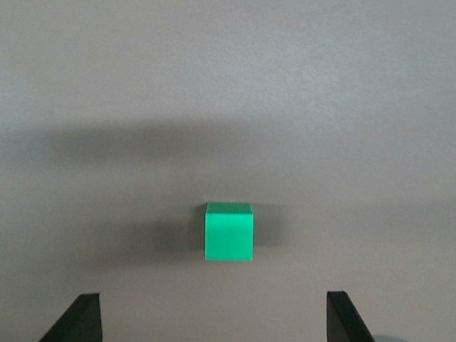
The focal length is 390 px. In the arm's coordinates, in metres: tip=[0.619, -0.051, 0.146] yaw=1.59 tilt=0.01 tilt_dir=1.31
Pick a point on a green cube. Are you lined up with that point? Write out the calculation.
Green cube: pixel (229, 219)
Going straight down, the gripper lands at: (222, 220)
Offset right in the image ≈ 0.006 m
Offset up in the image ≈ 0.001 m
Image right, in the arm's axes = (cos(yaw), sin(yaw)) = (cos(1.59), sin(1.59)) = (-0.019, 1.000)
Image up, in the arm's axes = (-sin(yaw), cos(yaw)) = (-1.000, -0.019)
Move = offset right * image right + offset up * image up = 0.006 * (-0.019, 1.000) + 0.001 * (-1.000, -0.019) = (-0.001, 0.006) m
Target = tip + move = (0.619, -0.051) + (-0.001, 0.006) = (0.618, -0.045) m
Length of the move = sqrt((-0.001)^2 + 0.006^2) = 0.006 m
Lined up (within 0.02 m)? 0.006 < 0.02, so yes
